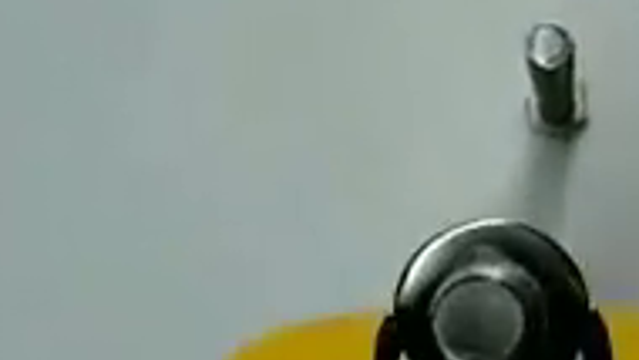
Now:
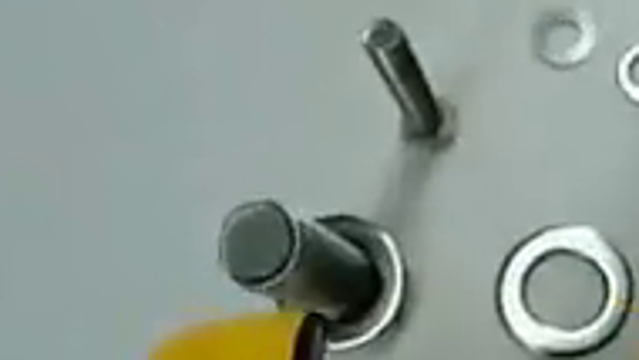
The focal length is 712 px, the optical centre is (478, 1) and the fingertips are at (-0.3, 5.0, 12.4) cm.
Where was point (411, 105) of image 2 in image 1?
[551, 99]
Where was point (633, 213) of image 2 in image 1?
out of view
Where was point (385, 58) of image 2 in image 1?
[544, 69]
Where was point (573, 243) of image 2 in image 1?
out of view
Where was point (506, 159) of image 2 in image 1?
out of view
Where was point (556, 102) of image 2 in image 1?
out of view
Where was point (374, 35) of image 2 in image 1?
[537, 46]
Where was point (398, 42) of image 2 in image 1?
[566, 49]
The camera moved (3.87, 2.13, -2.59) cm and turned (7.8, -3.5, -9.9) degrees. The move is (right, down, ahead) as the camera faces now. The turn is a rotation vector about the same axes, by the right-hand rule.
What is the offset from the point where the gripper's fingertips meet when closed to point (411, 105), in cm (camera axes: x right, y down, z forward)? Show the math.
Same point in image 1: (551, 99)
Lens distortion: small
Corrected for the turn = (551, 99) rotated by (-7.8, 3.5, 9.9) degrees = (571, 217)
Shift in x = 571 - 411 = 160 px
Pixels from centre = 571 - 478 = 93 px
Depth = (focal length · move right - pixels from centre · move ahead) / shift = (712 · 3.87 - 93 · (-2.59)) / 160 = (2755.44 - (-240.87)) / 160 = 2996.31 / 160 = 18.7 cm
Right of the camera = (x - centre x) · depth / focal length = (411 - 478) · 18.7 / 712 = -1.8 cm
Down from the camera = (y - centre y) · depth / focal length = (105 - 1) · 18.7 / 712 = 2.7 cm
From the fingertips = (right, down, depth) - fingertips = (-1.8, 2.7, 18.7) - (-0.3, 5.0, 12.4) = (-1.5, -2.3, 6.3) cm
If I closed now, would that point be between the fingertips? no
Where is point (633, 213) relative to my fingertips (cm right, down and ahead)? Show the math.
Same point in image 1: out of view, so can't triangulate
Depth ≈ 18.9 cm
Right of the camera ≈ 4.3 cm
Down from the camera ≈ 5.9 cm
From the fingertips = (right, down, depth) - fingertips = (4.3, 5.9, 18.9) - (-0.3, 5.0, 12.4) = (4.6, 0.9, 6.5) cm
If I closed now, would that point be between the fingertips? no
